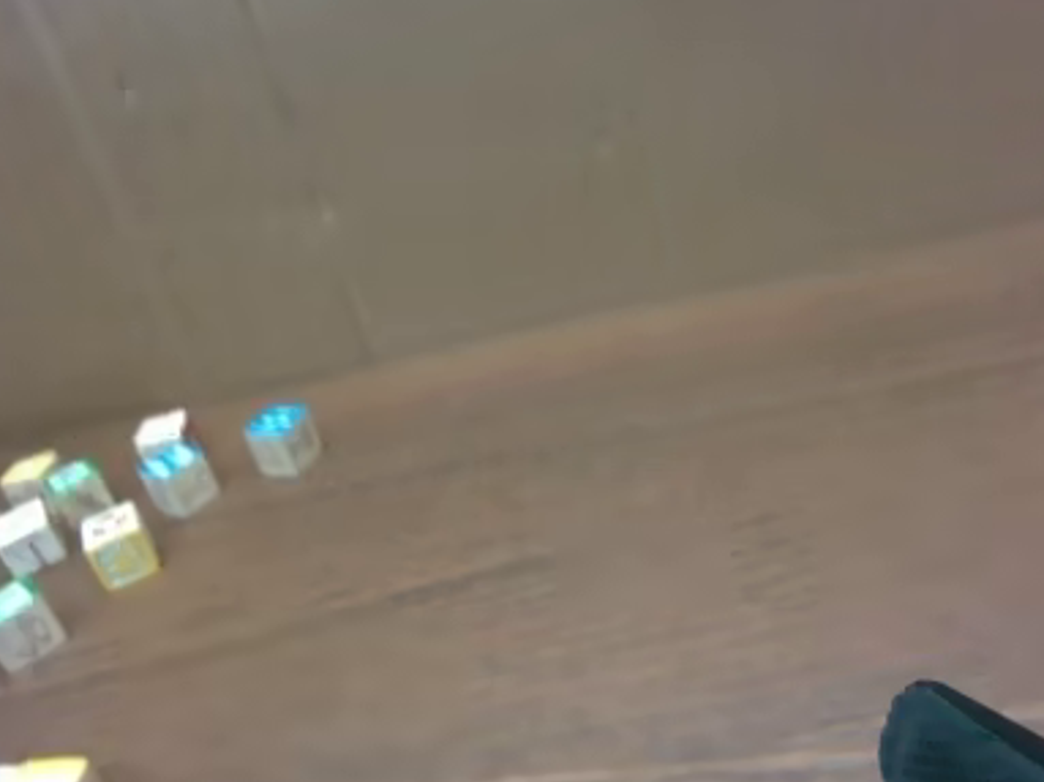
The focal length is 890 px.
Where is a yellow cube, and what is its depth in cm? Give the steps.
Pixel: (115, 538)
Edge pixels: (103, 513), (132, 581)
Size in pixels = √((132 - 103)² + (581 - 513)²) = 74 px
True size ≈ 4.0 cm
Distance from the camera = focal length · true size / size in pixels = 890 · 4.0 / 74 = 48.1 cm
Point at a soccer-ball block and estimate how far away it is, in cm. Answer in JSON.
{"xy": [23, 633], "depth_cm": 42.9}
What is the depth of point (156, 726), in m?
0.373
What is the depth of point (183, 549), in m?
0.493
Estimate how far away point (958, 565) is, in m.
0.329
